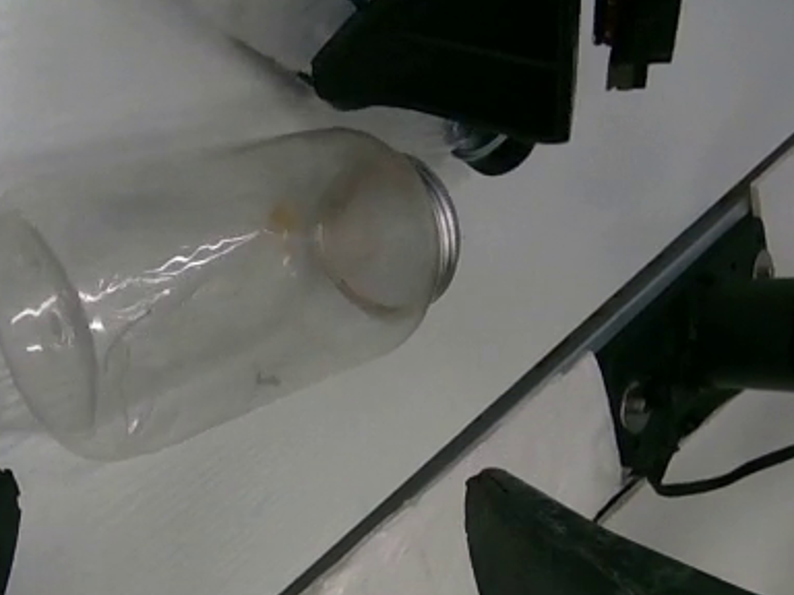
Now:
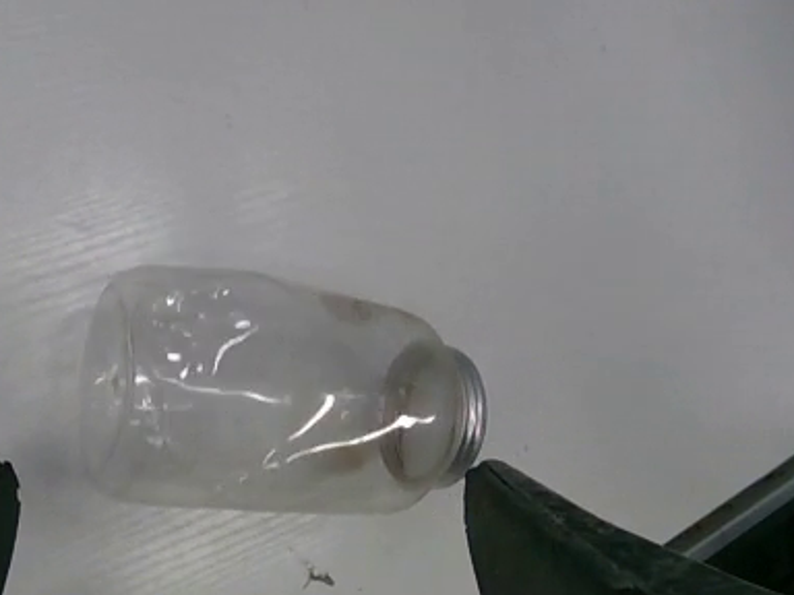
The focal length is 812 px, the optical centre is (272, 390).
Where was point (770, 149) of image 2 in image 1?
out of view
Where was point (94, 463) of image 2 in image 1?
[8, 263]
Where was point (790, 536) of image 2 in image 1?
[677, 314]
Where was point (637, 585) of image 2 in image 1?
on the gripper
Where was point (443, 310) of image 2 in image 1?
hidden
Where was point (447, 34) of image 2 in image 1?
out of view
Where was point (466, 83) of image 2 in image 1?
out of view
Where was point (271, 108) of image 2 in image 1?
out of view
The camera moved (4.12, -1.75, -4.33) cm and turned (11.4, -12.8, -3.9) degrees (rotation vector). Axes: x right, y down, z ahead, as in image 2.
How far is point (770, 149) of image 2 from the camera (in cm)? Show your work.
In image 1: out of view, so can't triangulate
Estimated depth ≈ 44.8 cm
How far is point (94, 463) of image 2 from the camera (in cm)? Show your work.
In image 1: (8, 263)
Lens distortion: small
Without the rotation = (8, 263) rotated by (-11.4, 12.8, 3.9) degrees = (204, 417)
Disparity in x = 204 - 94 = 110 px
Pixels from centre = 204 - 272 = -68 px
Depth = (focal length · move right - pixels from centre · move ahead) / disparity = (812 · 4.12 - (-68) · (-4.33)) / 110 = (3345.44 - 294.44) / 110 = 3051 / 110 = 27.7 cm
